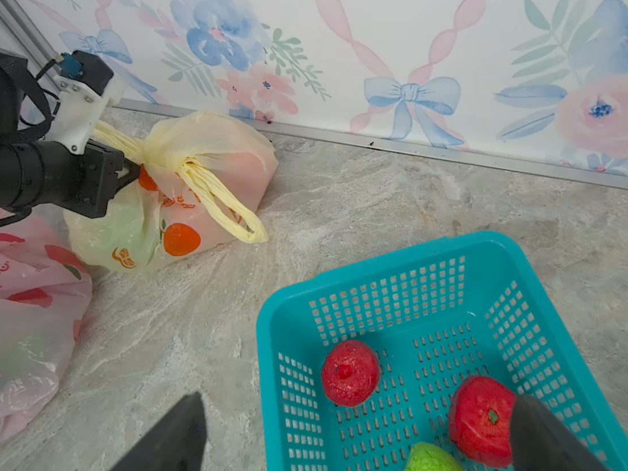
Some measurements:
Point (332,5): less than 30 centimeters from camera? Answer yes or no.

No.

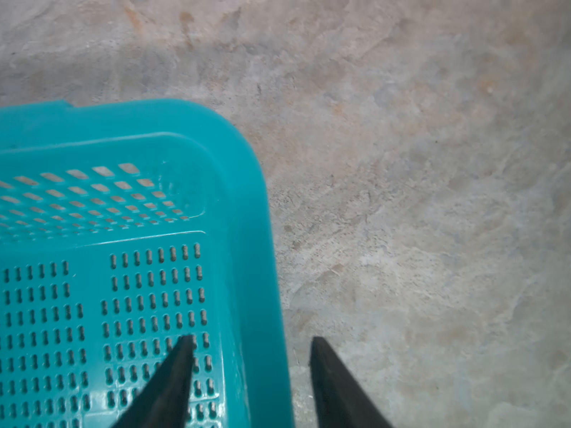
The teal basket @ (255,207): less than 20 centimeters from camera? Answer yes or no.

Yes.

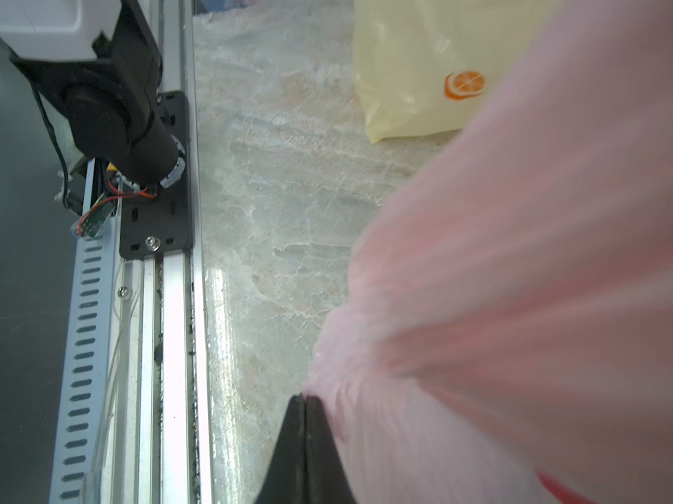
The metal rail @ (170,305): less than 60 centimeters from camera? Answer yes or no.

Yes.

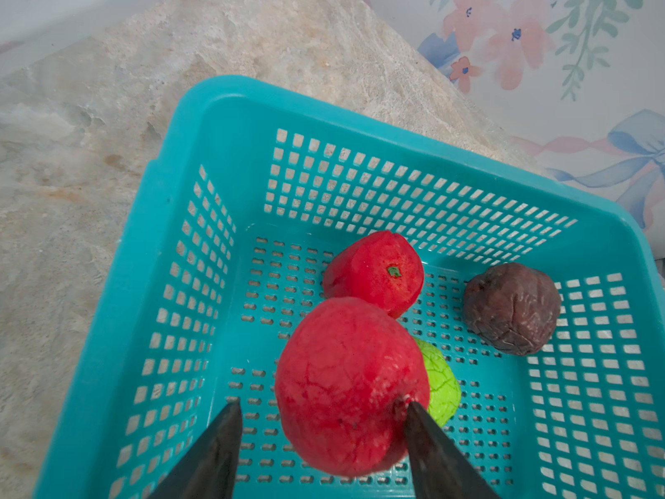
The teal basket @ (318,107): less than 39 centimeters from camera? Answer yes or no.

Yes.

